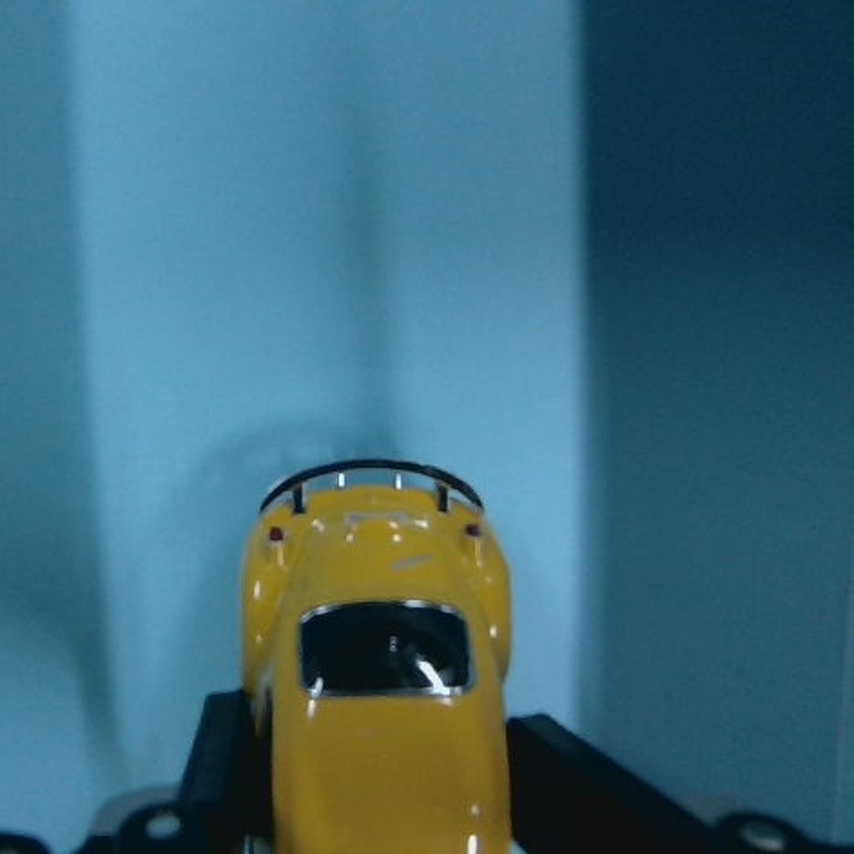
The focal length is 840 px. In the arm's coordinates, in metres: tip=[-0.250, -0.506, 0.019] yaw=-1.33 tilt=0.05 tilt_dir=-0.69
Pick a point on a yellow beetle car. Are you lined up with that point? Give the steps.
Yellow beetle car: pixel (376, 579)
Where the gripper would land: (379, 738)
Gap right in the image ≈ -0.003 m
Gap up in the image ≈ 0.036 m
Image right, in the arm's axes = (cos(yaw), sin(yaw)) = (cos(-1.33), sin(-1.33)) = (0.238, -0.971)
Image up, in the arm's axes = (-sin(yaw), cos(yaw)) = (0.971, 0.238)
Move = gap right · image right + gap up · image up = -0.003 · (0.238, -0.971) + 0.036 · (0.971, 0.238) = (0.034, 0.011) m
Target = tip + move = (-0.250, -0.506) + (0.034, 0.011) = (-0.216, -0.495) m
Distance to move = √(0.034² + 0.011²) = 0.036 m
Lined up (within 0.02 m)? 0.036 ≥ 0.02, so no
